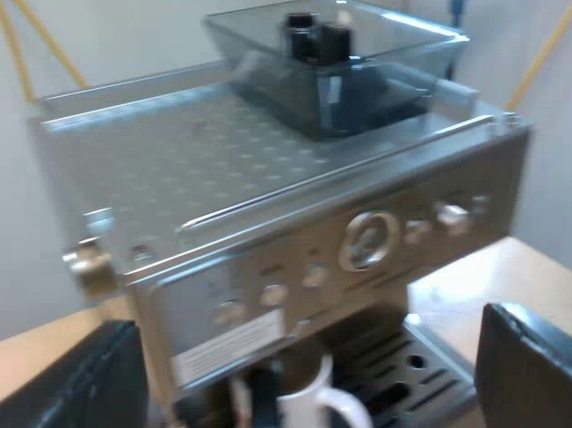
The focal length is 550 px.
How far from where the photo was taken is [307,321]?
35.0 centimetres

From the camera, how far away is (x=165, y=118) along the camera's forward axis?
0.432m

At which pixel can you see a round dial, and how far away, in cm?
(367, 240), 35.2 cm

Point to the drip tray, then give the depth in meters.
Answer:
(423, 374), 0.537 meters

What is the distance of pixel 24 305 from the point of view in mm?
1089

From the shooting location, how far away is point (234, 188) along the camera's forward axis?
1.104 feet

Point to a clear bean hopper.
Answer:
(337,62)

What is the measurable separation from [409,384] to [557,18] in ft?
3.279

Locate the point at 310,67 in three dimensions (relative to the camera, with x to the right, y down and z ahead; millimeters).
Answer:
(16, -94, 356)

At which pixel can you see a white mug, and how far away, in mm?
(314,402), 423 mm

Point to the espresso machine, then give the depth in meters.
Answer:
(296, 225), 0.308 meters

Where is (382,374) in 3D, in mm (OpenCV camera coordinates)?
(95, 159, 539)

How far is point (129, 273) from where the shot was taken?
26.5 cm

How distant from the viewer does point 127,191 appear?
0.337 meters

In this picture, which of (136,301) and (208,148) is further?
(208,148)

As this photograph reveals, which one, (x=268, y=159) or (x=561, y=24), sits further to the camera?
(x=561, y=24)

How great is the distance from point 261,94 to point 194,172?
0.112m

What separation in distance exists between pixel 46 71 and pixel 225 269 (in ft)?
2.594

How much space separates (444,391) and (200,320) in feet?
1.040

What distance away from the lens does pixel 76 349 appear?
0.099 meters

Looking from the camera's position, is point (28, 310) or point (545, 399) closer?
point (545, 399)

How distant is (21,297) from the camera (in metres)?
1.080
